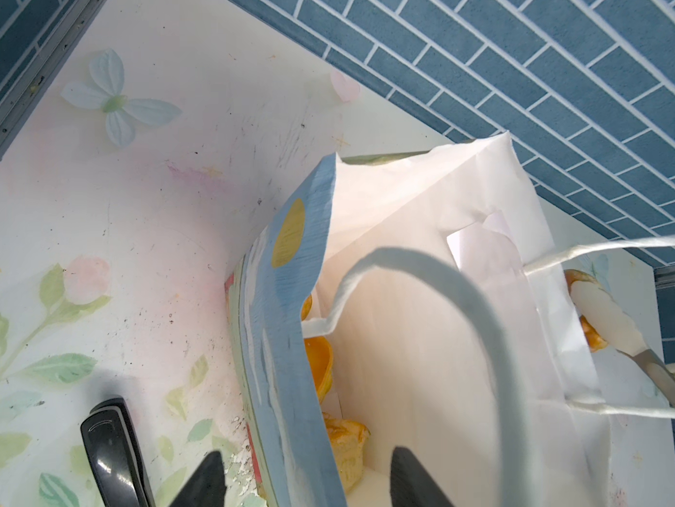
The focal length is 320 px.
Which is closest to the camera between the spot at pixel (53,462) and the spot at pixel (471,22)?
spot at pixel (53,462)

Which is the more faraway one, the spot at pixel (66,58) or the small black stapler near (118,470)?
spot at pixel (66,58)

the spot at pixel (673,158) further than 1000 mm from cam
No.

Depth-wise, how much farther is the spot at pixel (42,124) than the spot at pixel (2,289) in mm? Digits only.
58

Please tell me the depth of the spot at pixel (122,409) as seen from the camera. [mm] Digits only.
272

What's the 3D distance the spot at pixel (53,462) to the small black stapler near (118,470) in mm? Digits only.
68

